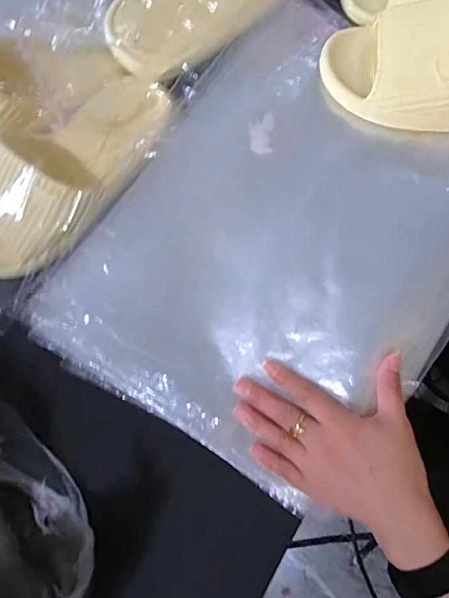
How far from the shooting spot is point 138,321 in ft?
1.265

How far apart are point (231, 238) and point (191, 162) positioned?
7.6 centimetres

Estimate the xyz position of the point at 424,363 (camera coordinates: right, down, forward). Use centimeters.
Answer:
(16.7, 5.2, 34.9)

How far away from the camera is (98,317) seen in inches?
14.99

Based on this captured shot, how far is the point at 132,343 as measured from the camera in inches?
15.02

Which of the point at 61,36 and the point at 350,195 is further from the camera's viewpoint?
the point at 61,36

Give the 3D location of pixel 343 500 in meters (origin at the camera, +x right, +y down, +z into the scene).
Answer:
(0.091, 0.150, 0.330)

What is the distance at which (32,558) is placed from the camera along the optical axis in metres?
0.385

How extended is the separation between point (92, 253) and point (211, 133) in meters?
0.149

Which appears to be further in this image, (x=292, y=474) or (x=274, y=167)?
(x=274, y=167)

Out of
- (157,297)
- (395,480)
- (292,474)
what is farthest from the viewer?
(157,297)

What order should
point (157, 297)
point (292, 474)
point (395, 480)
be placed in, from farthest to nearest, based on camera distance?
point (157, 297)
point (292, 474)
point (395, 480)

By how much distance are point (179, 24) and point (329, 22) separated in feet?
0.481

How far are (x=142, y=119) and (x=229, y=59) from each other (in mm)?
101

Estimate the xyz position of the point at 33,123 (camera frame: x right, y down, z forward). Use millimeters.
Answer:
(-176, -168, 444)

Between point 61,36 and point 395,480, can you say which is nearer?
point 395,480

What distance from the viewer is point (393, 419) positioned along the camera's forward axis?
1.100 feet

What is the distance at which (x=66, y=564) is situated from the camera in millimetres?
391

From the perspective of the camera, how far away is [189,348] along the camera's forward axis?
0.386 meters

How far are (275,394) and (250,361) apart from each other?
35mm

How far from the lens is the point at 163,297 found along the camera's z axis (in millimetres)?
393

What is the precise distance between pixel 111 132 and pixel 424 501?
429 mm

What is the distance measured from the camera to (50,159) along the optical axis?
429mm
